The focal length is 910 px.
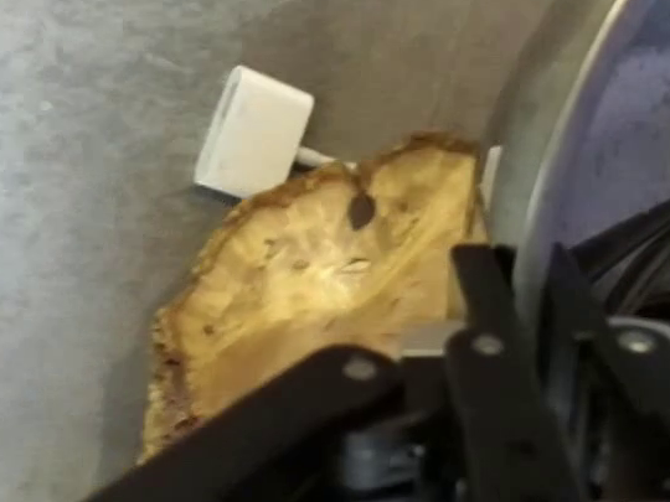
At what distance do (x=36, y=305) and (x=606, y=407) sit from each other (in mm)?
187

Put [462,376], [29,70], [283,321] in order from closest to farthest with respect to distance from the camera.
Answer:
1. [462,376]
2. [29,70]
3. [283,321]

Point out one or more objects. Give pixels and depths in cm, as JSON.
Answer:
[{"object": "white adapter", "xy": [254, 130], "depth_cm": 27.7}]

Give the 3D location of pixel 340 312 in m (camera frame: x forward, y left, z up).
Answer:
(0.285, -0.002, -0.019)

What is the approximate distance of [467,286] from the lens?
0.494 feet

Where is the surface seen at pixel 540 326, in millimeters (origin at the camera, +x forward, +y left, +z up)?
(150, -34, -12)

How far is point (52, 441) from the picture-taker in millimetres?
276

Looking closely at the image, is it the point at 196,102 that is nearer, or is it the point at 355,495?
the point at 355,495

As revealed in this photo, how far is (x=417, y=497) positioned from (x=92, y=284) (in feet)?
0.548

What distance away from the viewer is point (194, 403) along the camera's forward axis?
24.2cm

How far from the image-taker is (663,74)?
213mm

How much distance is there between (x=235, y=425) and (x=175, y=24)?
0.590ft

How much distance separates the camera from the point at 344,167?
246mm

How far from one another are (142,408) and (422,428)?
0.184 meters

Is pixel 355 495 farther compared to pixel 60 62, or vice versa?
pixel 60 62

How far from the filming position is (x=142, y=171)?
10.59 inches

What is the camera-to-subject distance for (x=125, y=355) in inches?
11.08

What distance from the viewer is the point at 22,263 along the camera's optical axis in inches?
10.15
